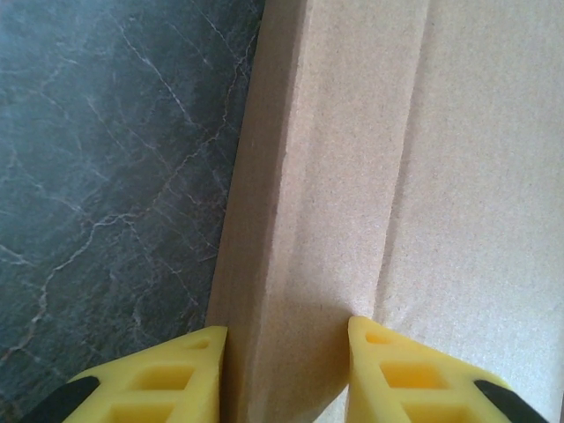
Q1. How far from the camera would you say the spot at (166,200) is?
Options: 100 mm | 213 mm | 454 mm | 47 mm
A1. 100 mm

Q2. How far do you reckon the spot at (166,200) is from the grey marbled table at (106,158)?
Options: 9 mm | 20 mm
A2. 20 mm

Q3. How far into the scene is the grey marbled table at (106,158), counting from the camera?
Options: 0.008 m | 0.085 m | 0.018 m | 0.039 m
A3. 0.085 m

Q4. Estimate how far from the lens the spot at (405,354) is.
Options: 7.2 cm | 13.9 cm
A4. 7.2 cm

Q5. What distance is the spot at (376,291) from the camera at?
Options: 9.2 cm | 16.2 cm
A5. 9.2 cm

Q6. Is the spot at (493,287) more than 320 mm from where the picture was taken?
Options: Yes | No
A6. No

